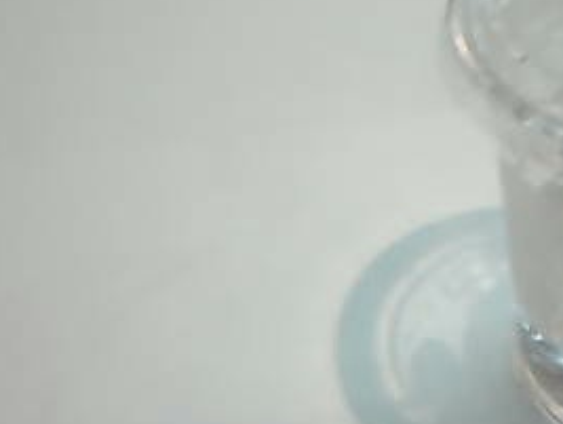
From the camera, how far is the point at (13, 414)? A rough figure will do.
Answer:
~0.27 meters
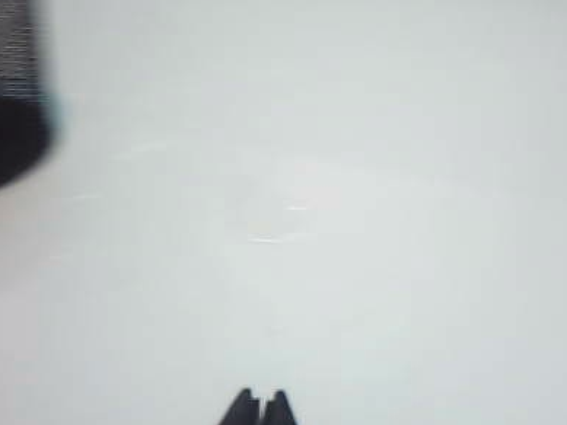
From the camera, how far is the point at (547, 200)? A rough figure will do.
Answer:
~0.33 meters
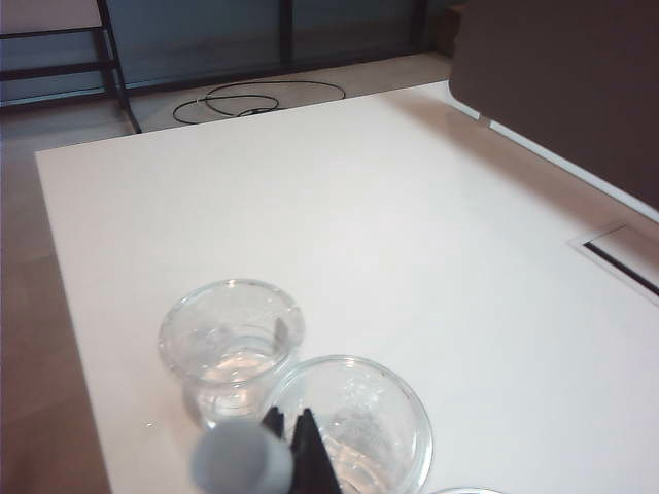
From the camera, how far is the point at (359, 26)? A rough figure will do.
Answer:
~3.05 meters
